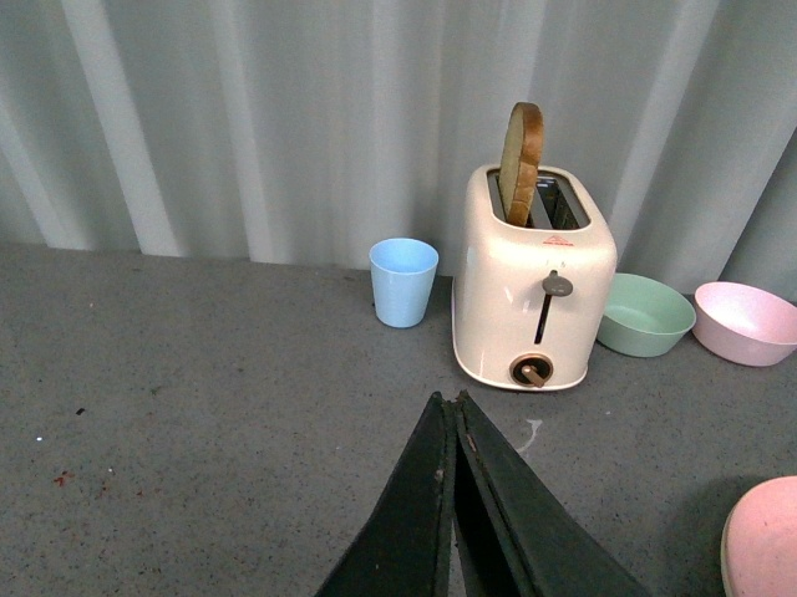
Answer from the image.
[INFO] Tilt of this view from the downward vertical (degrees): 57
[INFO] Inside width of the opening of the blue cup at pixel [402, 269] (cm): 8
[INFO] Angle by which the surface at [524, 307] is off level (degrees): 90
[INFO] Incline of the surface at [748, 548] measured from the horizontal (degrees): 37
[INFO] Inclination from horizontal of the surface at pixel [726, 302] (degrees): 54
